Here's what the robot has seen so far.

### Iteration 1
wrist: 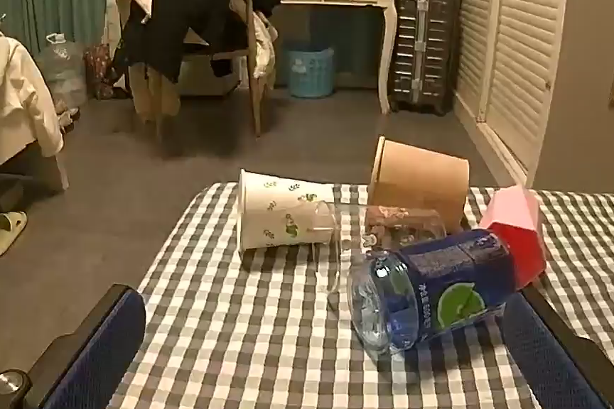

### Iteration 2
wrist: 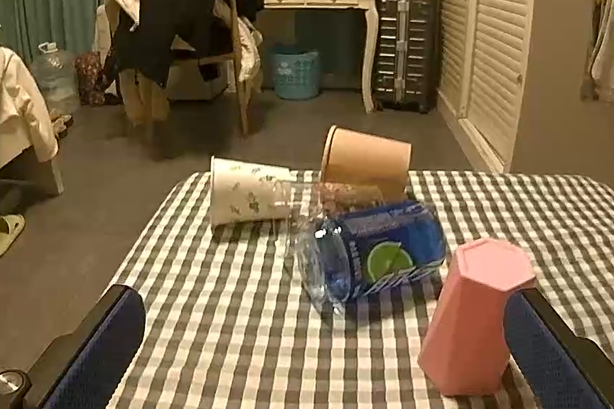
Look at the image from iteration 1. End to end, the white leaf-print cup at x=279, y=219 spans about 8.1 centimeters.
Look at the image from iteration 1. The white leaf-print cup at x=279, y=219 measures 5.7 centimeters across.
